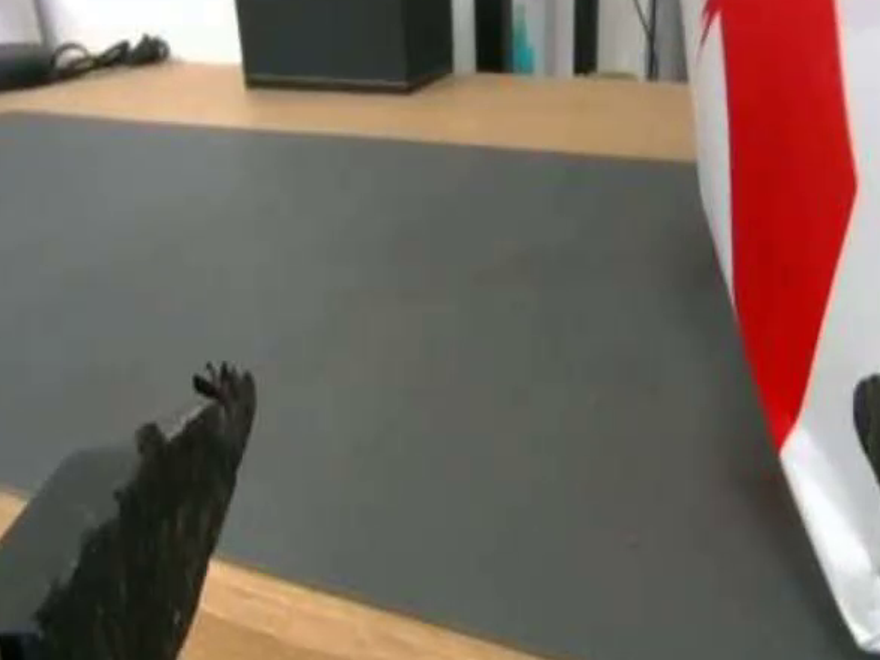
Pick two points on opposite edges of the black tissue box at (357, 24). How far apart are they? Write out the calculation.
True span ≈ 22.8 cm
Opposite edges: (240, 29), (451, 21)
Span in the image = √((451 - 240)² + (29 - 21)²) = 211 px
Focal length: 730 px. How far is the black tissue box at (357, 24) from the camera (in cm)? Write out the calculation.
Distance = focal length × true span / span in the image = 730 × 22.8 / 211 = 78.9 cm
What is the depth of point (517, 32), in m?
1.011
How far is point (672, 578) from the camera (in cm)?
23.0
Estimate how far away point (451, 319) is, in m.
0.359
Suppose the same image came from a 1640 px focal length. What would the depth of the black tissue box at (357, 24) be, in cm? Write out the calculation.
Distance = focal length × true span / span in the image = 1640 × 22.8 / 211 = 177.2 cm
